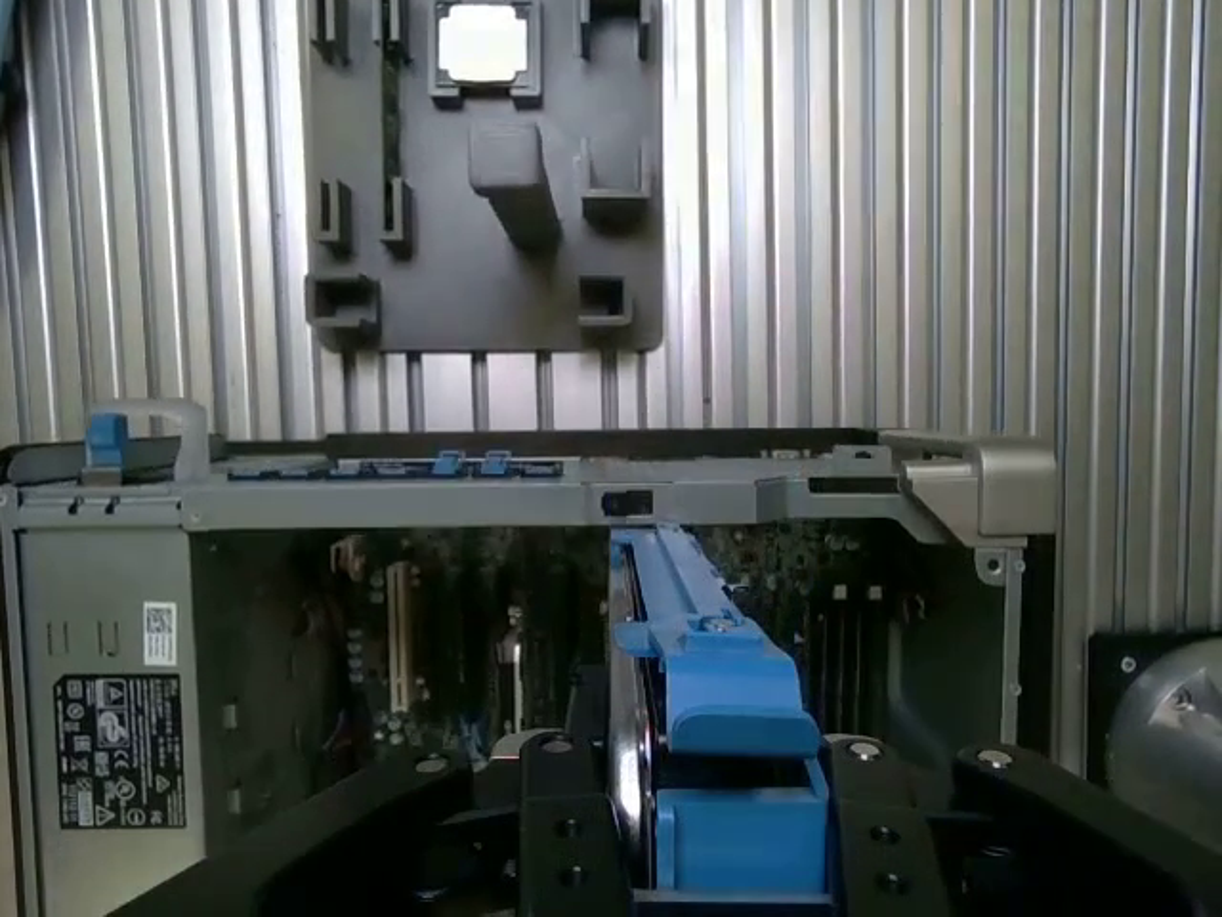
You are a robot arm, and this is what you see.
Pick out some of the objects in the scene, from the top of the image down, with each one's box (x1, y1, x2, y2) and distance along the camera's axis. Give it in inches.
silver cpu chip: [437, 4, 529, 84], 16.6 in
round metal part: [1106, 638, 1222, 852], 17.3 in
round metal part: [978, 749, 1014, 770], 3.9 in

